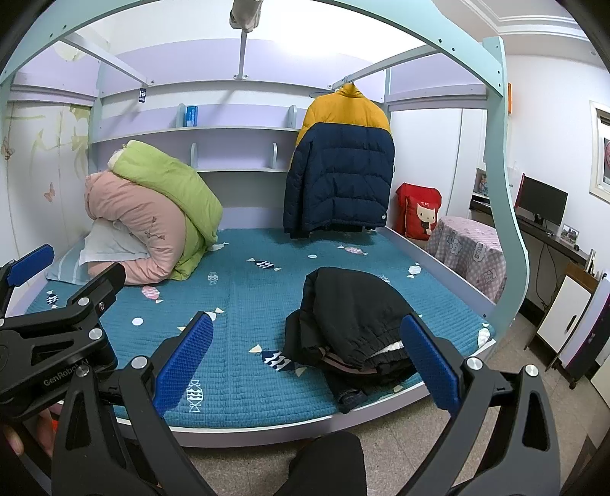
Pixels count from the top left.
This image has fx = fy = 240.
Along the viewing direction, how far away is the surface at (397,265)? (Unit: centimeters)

I'd say 114.4 cm.

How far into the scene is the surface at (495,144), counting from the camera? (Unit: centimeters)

62.7 cm or so.

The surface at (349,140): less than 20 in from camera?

No.

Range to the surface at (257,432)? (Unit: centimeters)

40.4 cm, roughly.

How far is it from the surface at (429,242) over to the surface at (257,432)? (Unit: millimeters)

My estimate is 1223 mm.

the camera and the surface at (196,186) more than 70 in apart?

No.

